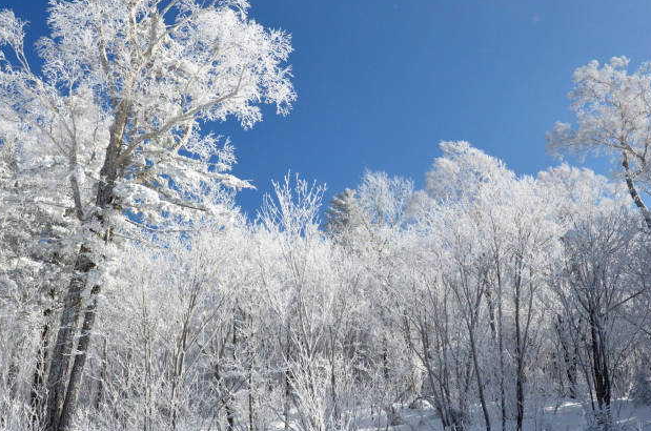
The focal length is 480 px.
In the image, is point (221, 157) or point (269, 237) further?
point (269, 237)

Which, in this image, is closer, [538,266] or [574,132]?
[538,266]

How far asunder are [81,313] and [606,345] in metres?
11.9

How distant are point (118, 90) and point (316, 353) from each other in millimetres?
6920

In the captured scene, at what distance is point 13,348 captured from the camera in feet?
35.4

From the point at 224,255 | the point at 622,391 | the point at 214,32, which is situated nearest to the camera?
the point at 214,32

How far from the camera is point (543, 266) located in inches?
460

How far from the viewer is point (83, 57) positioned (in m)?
9.71

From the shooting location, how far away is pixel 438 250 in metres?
12.0

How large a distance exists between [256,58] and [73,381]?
290 inches

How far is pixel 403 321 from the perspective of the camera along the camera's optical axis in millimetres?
12735

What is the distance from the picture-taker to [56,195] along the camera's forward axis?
10.5m

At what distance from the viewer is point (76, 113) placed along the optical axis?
9.93m

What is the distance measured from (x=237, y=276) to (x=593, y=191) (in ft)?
39.9

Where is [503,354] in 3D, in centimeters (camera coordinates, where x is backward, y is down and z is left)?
(-1138, 318, -408)

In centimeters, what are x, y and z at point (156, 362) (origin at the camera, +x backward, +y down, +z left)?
(-1130, 342, 400)

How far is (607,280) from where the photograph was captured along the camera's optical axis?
482 inches

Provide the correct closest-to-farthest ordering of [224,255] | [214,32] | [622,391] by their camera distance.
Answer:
[214,32] → [224,255] → [622,391]

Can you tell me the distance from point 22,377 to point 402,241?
12.9 m

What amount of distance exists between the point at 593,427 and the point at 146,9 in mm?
13301

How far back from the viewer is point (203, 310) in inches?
484

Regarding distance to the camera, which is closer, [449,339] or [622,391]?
[449,339]

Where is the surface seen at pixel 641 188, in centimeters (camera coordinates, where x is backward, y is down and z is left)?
(-1447, -84, -936)
